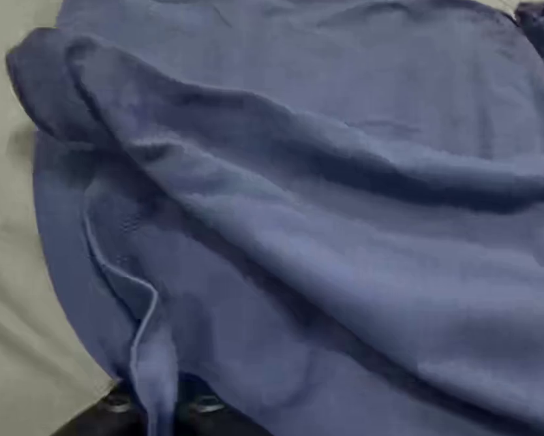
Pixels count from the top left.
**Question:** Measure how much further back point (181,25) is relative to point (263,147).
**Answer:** 36 mm.

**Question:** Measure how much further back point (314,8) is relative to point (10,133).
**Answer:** 86 mm.

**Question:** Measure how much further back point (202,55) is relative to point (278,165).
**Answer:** 28 mm.

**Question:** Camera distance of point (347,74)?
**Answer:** 193 mm.

